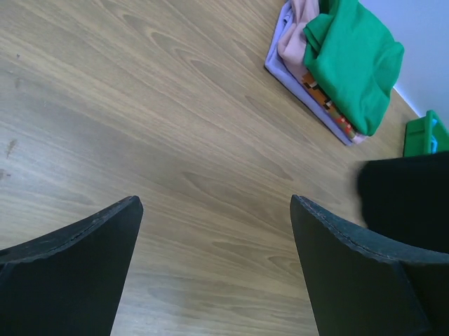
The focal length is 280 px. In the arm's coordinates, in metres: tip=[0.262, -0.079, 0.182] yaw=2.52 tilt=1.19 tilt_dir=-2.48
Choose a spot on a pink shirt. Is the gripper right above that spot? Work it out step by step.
Pink shirt: pixel (295, 31)
Spot straight below the gripper: (125, 216)
Offset right in the image ≈ 0.214 m
Offset up in the image ≈ 0.281 m
Image right, in the arm's axes = (cos(yaw), sin(yaw)) = (cos(2.52), sin(2.52)) = (-0.813, 0.582)
Image up, in the arm's axes = (-sin(yaw), cos(yaw)) = (-0.582, -0.813)
Move = offset right × image right + offset up × image up = 0.214 × (-0.813, 0.582) + 0.281 × (-0.582, -0.813) = (-0.338, -0.104) m
Goal = tip + move = (0.262, -0.079) + (-0.338, -0.104) = (-0.076, -0.183) m
Length of the move = √((-0.338)² + (-0.104)²) = 0.354 m
Lined up (within 0.02 m)? 0.354 ≥ 0.02, so no
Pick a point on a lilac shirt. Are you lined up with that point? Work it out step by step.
Lilac shirt: pixel (280, 63)
Spot straight below the gripper: (125, 216)
Offset right in the image ≈ 0.212 m
Offset up in the image ≈ 0.243 m
Image right, in the arm's axes = (cos(yaw), sin(yaw)) = (cos(2.52), sin(2.52)) = (-0.813, 0.582)
Image up, in the arm's axes = (-sin(yaw), cos(yaw)) = (-0.582, -0.813)
Move = offset right × image right + offset up × image up = 0.212 × (-0.813, 0.582) + 0.243 × (-0.582, -0.813) = (-0.314, -0.074) m
Goal = tip + move = (0.262, -0.079) + (-0.314, -0.074) = (-0.052, -0.153) m
Length of the move = √((-0.314)² + (-0.074)²) = 0.323 m
Lined up (within 0.02 m)? 0.323 ≥ 0.02, so no
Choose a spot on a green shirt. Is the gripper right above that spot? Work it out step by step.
Green shirt: pixel (354, 63)
Spot straight below the gripper: (125, 216)
Offset right in the image ≈ 0.317 m
Offset up in the image ≈ 0.249 m
Image right, in the arm's axes = (cos(yaw), sin(yaw)) = (cos(2.52), sin(2.52)) = (-0.813, 0.582)
Image up, in the arm's axes = (-sin(yaw), cos(yaw)) = (-0.582, -0.813)
Move = offset right × image right + offset up × image up = 0.317 × (-0.813, 0.582) + 0.249 × (-0.582, -0.813) = (-0.403, -0.018) m
Goal = tip + move = (0.262, -0.079) + (-0.403, -0.018) = (-0.141, -0.097) m
Length of the move = √((-0.403)² + (-0.018)²) = 0.403 m
Lined up (within 0.02 m)? 0.403 ≥ 0.02, so no
